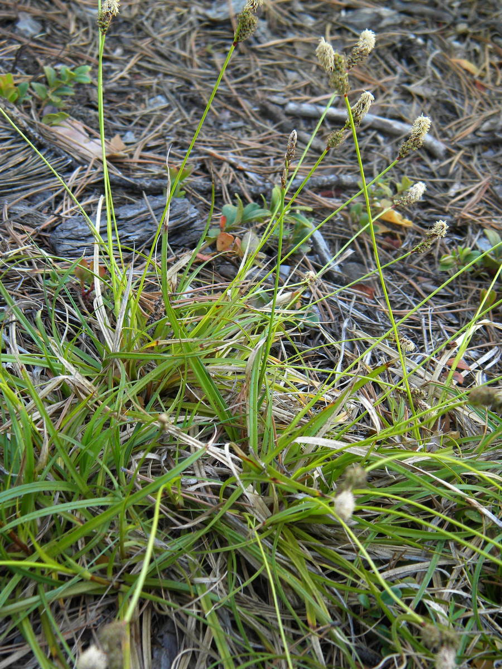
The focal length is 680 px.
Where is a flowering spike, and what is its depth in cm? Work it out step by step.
Position in the image: (415, 136)
Opposite edges: (400, 158), (428, 116)
Size in pixels = sqrt((428 - 400)^2 + (158 - 116)^2) = 50 px
Physical size: about 1.9 cm
Depth = focal length * physical size / size in pixels = 680 * 1.9 / 50 = 25.8 cm
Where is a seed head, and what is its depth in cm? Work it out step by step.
Position in the image: (288, 157)
Opposite edges: (281, 187), (294, 130)
Size in pixels = sqrt((294 - 281)^2 + (187 - 130)^2) = 58 px
Physical size: about 2.2 cm
Depth = focal length * physical size / size in pixels = 680 * 2.2 / 58 = 25.8 cm
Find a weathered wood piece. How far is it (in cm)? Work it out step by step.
Position in the image: (131, 227)
Opposite edges: (50, 240), (201, 217)
Size in pixels = sqrt((201 - 50)^2 + (240 - 217)^2) = 153 px
Physical size: about 8.3 cm
Depth = focal length * physical size / size in pixels = 680 * 8.3 / 153 = 36.9 cm
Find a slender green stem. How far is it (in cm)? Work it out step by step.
Position in the image: (377, 258)
Opposite edges: (344, 97), (417, 437)
Size in pixels = sqrt((417 - 344)^2 + (437 - 97)^2) = 348 px
Physical size: about 12.8 cm
Depth = focal length * physical size / size in pixels = 680 * 12.8 / 348 = 25.0 cm
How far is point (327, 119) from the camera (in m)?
0.484
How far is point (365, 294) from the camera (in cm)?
38.3
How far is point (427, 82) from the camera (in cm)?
53.5
